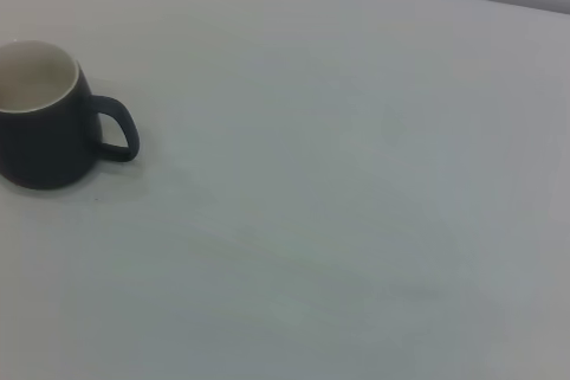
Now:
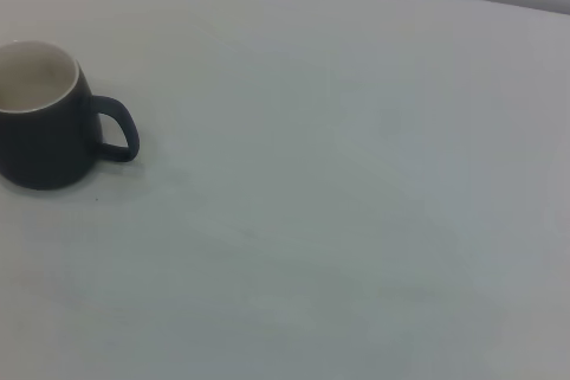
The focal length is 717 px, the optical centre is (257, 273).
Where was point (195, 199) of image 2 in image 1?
[195, 199]
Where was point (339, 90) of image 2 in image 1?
[340, 90]
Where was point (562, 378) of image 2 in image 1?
[562, 378]
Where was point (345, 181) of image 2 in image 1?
[345, 181]
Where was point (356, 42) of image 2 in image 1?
[357, 41]
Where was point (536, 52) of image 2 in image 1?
[537, 52]
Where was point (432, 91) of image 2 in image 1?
[432, 91]
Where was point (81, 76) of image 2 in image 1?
[80, 76]
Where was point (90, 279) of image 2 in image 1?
[90, 279]
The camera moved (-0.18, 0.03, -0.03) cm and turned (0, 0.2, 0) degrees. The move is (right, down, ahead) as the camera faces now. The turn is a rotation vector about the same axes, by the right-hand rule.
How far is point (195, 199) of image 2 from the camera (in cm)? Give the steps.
In image 1: (195, 199)
Lens distortion: small
Corrected for the turn = (195, 199) rotated by (0, -0.2, 0) degrees = (192, 199)
Disparity in x = 192 - 195 = -3 px, too small to triangulate
Depth by eye ~ 58.9 cm
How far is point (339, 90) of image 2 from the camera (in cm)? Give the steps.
In image 1: (340, 90)
Lens distortion: small
Corrected for the turn = (340, 90) rotated by (0, -0.2, 0) degrees = (337, 90)
Disparity in x = 337 - 339 = -2 px, too small to triangulate
Depth by eye ~ 65.7 cm
